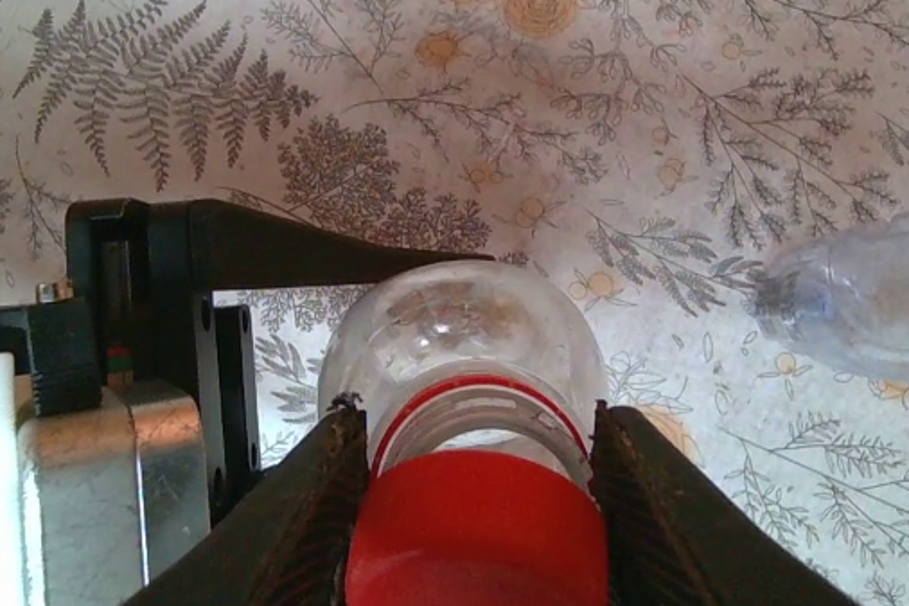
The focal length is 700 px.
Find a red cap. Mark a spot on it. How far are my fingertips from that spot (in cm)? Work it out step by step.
Where the fingertips would meet: at (482, 444), depth ≈ 9.6 cm
Red cap: at (475, 543), depth ≈ 7.6 cm
Forward = object depth − fingertip depth = 7.6 − 9.6 = -2.0 cm
Right of the fingertips ≈ -0.1 cm
Down from the fingertips ≈ 0.4 cm
Straight-line distance = √(forward² + right² + down²) = √((-2.0)² + (-0.1)² + 0.4²) = 2.0 cm
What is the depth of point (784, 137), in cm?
32.9
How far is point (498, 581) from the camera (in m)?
0.076
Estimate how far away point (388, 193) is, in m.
0.336
